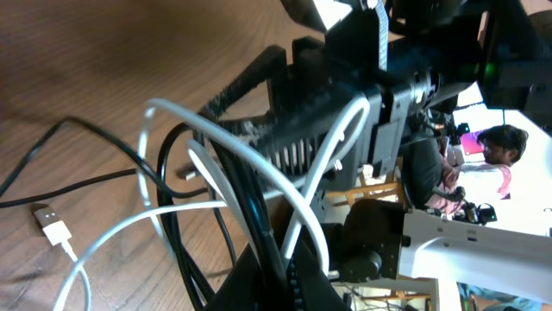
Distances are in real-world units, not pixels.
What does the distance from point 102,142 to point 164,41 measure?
0.135m

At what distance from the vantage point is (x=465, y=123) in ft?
7.107

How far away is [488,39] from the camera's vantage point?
6.80 inches

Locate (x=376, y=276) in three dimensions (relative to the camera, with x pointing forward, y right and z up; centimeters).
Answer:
(30.9, 10.9, -13.3)

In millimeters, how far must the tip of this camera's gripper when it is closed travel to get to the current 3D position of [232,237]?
254

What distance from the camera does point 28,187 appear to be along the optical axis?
0.189 m

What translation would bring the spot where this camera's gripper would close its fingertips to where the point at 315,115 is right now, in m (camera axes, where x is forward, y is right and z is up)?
(0.038, 0.019, 0.053)

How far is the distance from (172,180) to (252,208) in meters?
0.209

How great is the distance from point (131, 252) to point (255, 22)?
38.4 centimetres

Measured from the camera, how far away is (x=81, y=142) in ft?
0.721

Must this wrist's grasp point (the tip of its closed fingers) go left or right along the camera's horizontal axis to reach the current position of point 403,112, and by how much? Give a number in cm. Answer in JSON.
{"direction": "right", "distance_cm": 6.7}

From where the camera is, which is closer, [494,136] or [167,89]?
[167,89]

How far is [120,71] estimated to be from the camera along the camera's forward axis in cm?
25.6

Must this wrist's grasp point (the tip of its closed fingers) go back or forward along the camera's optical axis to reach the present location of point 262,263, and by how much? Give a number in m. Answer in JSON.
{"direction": "back", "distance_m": 0.024}

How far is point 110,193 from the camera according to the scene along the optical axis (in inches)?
9.11

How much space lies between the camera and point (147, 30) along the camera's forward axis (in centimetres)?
28.7

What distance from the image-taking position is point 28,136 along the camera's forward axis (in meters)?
0.193

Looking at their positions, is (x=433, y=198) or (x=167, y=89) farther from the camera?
(x=433, y=198)

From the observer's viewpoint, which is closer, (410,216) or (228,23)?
(410,216)

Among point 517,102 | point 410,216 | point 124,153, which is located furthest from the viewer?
point 410,216

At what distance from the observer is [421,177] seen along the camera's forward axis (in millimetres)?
1708

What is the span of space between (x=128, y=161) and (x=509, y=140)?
2.344m

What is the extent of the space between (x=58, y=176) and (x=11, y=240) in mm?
47

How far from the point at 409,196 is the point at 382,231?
161.9cm

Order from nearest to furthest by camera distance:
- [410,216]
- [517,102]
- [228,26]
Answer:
[517,102] < [410,216] < [228,26]

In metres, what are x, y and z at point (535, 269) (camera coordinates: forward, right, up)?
(0.260, 0.240, -0.106)

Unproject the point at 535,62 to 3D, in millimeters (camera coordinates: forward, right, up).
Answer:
(157, 146, 53)
